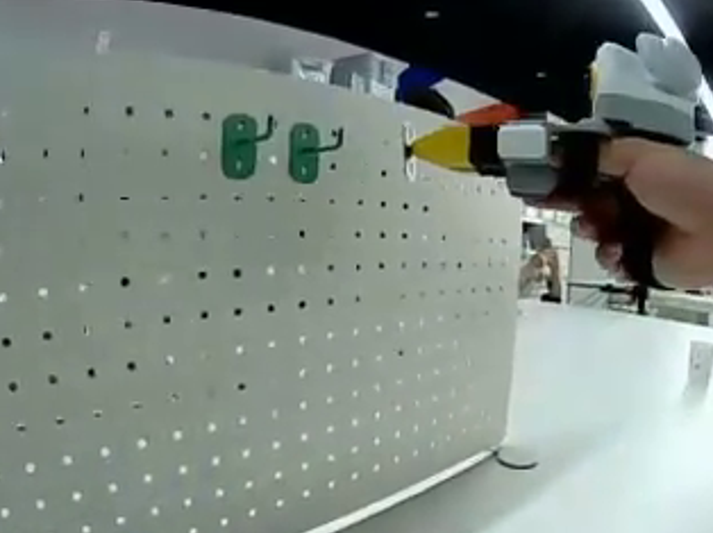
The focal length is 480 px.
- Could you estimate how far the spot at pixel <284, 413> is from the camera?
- 14 inches.
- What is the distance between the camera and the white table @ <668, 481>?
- 17 inches.
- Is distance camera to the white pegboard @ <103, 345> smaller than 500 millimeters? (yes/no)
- Yes.
